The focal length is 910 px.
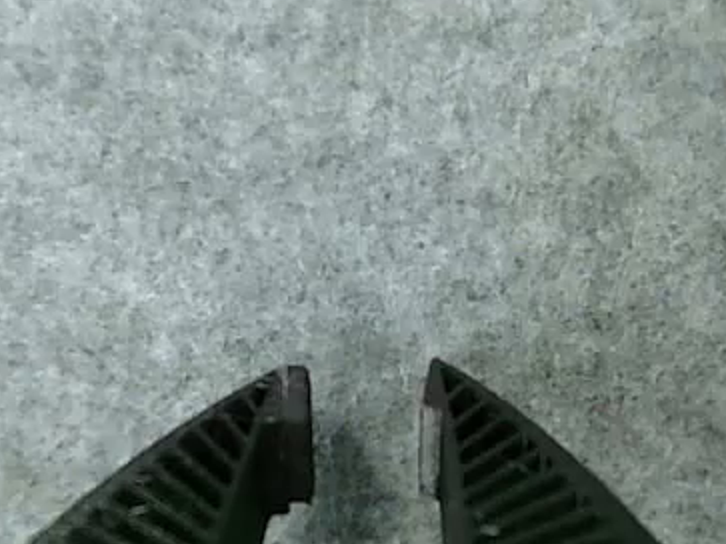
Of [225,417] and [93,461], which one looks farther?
[93,461]

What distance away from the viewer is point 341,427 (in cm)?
14.1

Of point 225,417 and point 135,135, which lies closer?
point 225,417

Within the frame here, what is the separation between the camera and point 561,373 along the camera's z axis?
0.141 meters

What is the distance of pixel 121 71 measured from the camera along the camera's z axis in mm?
140

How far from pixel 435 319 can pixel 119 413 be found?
51 millimetres

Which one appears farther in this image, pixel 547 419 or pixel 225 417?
pixel 547 419

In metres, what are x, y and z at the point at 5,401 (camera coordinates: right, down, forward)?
(-0.055, 0.020, 0.140)

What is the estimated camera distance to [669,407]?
0.462 ft

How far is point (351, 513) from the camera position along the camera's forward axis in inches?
5.51

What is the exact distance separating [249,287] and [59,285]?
0.030 meters

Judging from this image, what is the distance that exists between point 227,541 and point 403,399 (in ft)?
0.166

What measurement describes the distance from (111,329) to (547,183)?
0.072 m

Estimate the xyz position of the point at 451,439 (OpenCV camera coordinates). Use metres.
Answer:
(0.011, 0.020, 0.111)

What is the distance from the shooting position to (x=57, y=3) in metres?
0.141

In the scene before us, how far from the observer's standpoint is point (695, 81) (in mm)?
143

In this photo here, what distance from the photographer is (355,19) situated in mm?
143

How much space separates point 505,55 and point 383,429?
6.2cm

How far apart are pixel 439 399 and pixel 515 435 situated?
0.55 inches

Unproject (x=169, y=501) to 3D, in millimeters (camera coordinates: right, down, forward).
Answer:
(-21, 25, 99)

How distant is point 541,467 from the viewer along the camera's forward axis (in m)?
0.104
